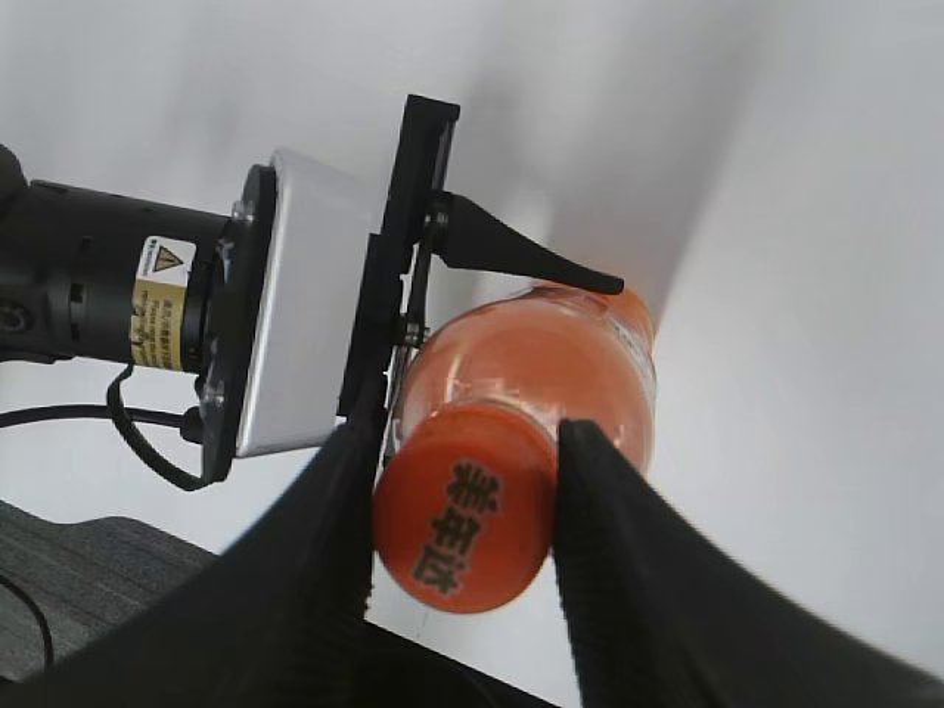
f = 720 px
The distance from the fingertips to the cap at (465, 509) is 1.1 centimetres.
